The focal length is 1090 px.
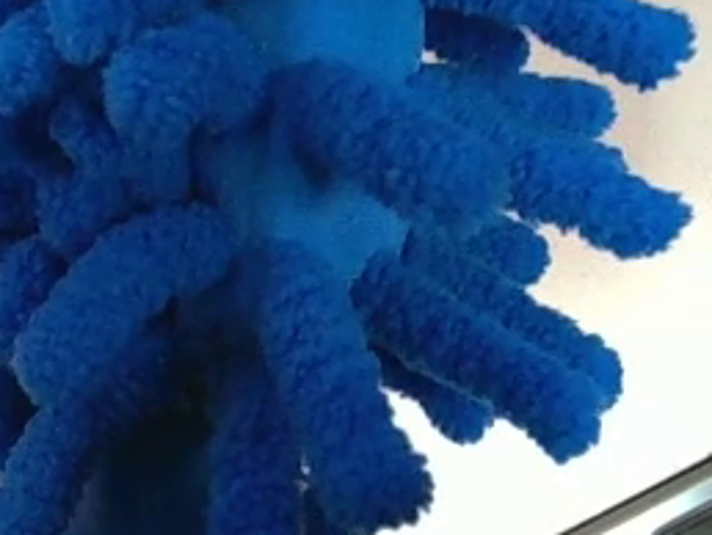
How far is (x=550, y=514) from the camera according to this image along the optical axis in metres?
0.374

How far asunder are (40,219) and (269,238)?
22 millimetres

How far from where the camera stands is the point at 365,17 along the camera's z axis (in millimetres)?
97

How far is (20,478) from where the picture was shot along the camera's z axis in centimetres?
9.4

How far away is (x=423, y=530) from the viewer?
36.9 cm

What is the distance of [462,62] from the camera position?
0.370 feet

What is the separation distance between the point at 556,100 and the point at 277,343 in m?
0.042

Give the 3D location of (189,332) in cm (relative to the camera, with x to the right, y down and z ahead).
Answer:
(-1.5, 0.6, 9.5)

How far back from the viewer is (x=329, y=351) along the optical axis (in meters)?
0.087

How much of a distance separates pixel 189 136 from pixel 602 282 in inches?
12.46

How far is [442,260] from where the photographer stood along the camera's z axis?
0.349 feet

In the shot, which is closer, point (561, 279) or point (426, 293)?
point (426, 293)

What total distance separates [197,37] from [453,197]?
0.024m

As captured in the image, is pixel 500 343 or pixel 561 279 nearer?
pixel 500 343

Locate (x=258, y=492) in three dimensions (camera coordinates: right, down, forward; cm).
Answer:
(-0.8, 1.9, 9.3)

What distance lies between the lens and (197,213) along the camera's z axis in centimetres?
9.2

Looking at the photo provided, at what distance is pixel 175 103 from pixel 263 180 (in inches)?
0.46

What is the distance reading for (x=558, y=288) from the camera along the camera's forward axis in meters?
0.387

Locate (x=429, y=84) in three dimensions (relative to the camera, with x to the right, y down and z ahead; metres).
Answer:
(0.006, -0.017, 0.105)
